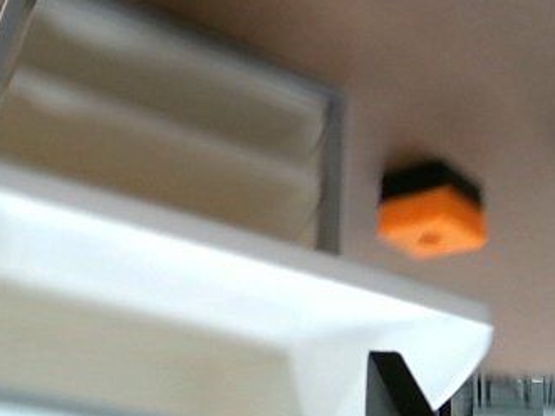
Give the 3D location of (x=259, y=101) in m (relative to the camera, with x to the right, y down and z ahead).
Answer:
(-0.016, -0.089, 0.541)

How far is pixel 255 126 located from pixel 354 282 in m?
0.224

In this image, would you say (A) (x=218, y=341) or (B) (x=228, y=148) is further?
(B) (x=228, y=148)

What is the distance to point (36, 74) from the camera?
1.423ft

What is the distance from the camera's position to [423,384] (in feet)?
1.441

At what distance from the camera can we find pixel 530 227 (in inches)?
29.74

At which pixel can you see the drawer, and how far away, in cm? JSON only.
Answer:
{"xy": [176, 309], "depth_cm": 43.1}

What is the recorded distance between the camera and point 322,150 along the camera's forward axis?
0.544 metres

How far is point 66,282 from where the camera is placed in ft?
1.330

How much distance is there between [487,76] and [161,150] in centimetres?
25.9

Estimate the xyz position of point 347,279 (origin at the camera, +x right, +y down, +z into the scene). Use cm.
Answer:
(3.8, 3.8, 36.9)

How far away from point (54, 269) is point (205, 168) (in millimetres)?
158

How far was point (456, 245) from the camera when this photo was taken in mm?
680

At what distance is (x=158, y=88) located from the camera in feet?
1.681

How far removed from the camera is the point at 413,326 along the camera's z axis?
41.5 cm

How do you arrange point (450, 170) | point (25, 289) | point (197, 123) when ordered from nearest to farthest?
point (25, 289), point (197, 123), point (450, 170)

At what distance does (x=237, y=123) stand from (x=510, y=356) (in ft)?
2.977

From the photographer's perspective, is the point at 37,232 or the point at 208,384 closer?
the point at 37,232
